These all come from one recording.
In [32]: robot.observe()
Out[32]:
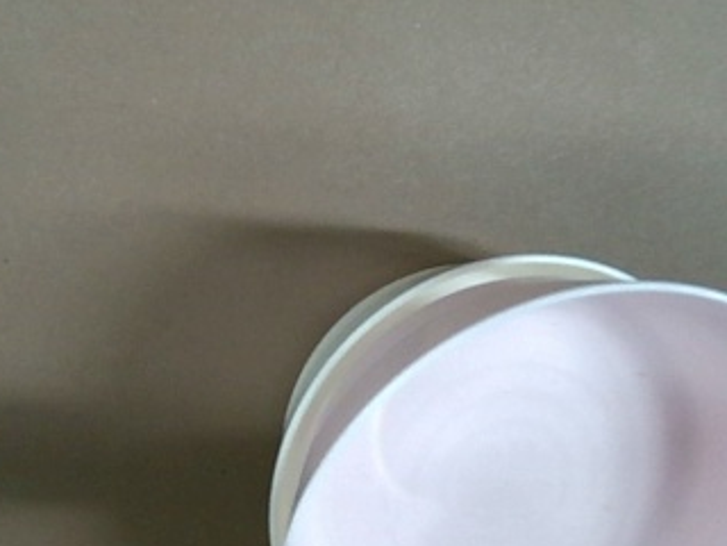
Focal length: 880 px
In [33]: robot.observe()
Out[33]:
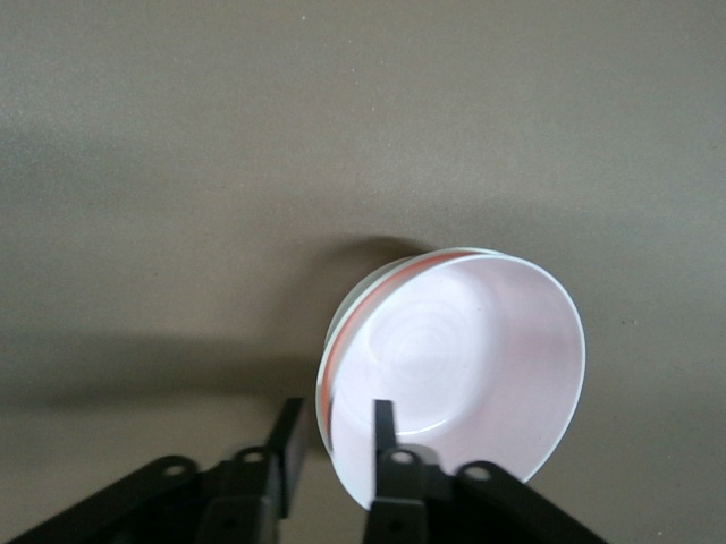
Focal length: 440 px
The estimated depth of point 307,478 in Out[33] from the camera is 218 mm.
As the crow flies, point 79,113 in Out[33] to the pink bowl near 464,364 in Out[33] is 195 mm.
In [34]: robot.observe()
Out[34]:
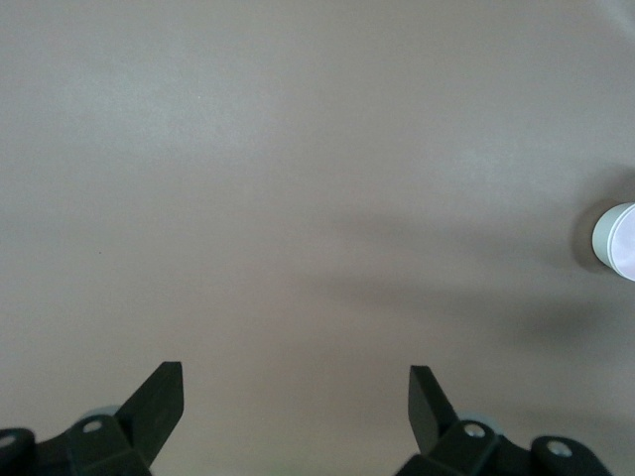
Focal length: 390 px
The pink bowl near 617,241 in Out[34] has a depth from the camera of 538 mm.
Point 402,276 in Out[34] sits 567 mm from the camera.
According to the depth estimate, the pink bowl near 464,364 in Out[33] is 216 mm from the camera.
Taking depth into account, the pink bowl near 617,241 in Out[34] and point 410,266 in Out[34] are 291 mm apart.
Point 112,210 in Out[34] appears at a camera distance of 523 mm.
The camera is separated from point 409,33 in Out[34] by 508 mm.
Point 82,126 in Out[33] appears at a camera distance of 165 mm.
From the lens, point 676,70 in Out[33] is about 229 mm away.
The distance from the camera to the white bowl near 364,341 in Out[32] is 189 mm.
